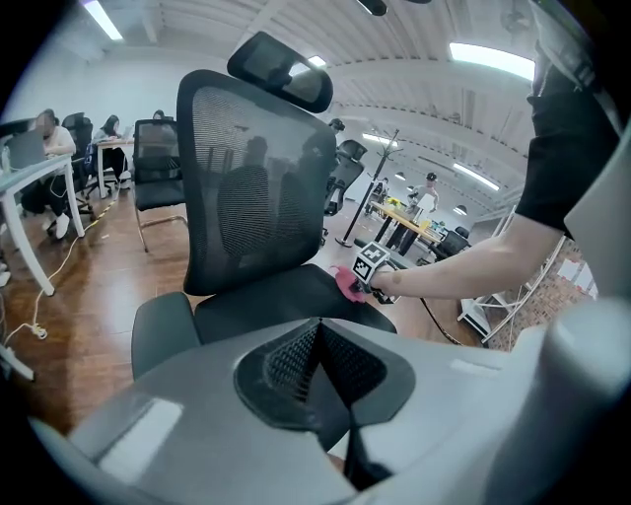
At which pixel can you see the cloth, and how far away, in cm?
(348, 283), 50.3 cm

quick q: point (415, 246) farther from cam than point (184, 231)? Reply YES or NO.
YES

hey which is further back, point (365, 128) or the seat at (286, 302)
point (365, 128)

